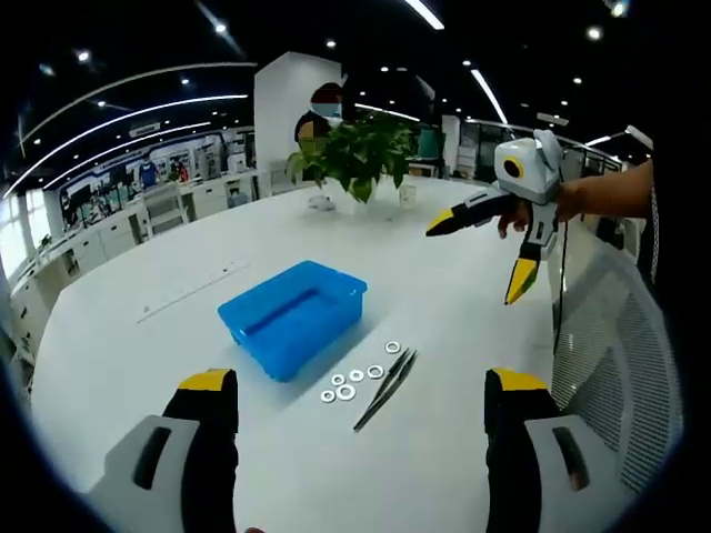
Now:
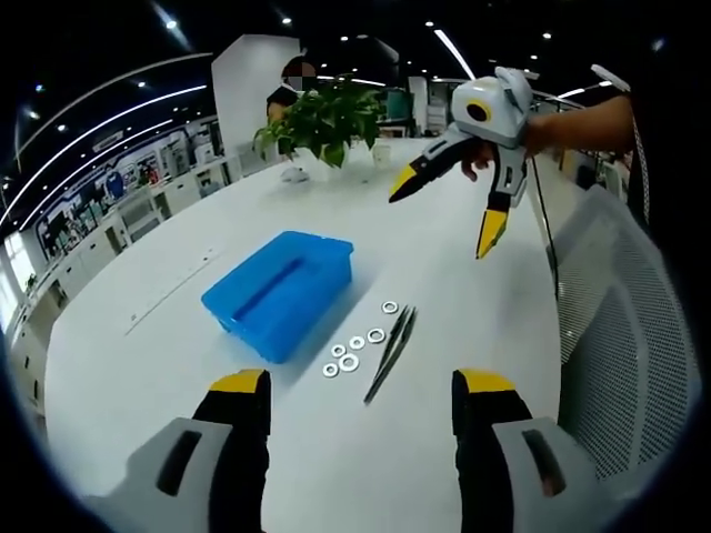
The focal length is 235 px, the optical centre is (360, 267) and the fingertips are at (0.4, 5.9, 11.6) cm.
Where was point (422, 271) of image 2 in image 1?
[430, 317]
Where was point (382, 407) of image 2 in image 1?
[373, 434]
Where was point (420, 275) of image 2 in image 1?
[427, 321]
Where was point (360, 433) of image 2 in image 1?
[352, 454]
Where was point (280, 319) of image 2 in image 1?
[290, 343]
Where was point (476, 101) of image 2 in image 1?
[511, 158]
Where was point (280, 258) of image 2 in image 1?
[297, 285]
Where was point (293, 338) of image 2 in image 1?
[299, 361]
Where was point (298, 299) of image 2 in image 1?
[308, 326]
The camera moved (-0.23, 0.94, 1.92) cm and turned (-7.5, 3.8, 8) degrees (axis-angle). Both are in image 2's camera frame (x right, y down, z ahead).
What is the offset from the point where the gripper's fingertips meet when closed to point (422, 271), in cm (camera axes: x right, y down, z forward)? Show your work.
In image 1: (430, 317)
Lens distortion: small
Without the rotation = (430, 317) rotated by (7.5, -3.8, -8) degrees = (416, 276)
Parallax in x = 416 − 422 = -6 px, too small to triangulate
Depth ≈ 31.7 cm
Right of the camera ≈ 8.6 cm
Down from the camera ≈ 0.6 cm
Offset = (right, down, depth) − fingertips = (8.6, 0.6, 31.7) − (0.4, 5.9, 11.6) = (8.2, -5.3, 20.1) cm
Between the fingers? no
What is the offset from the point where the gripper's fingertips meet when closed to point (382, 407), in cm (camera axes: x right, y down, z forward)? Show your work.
In image 1: (373, 434)
Lens distortion: too large to triangulate
Depth ≈ 17.5 cm
Right of the camera ≈ 1.9 cm
Down from the camera ≈ 12.0 cm
Offset = (right, down, depth) − fingertips = (1.9, 12.0, 17.5) − (0.4, 5.9, 11.6) = (1.5, 6.1, 5.9) cm
Between the fingers? no
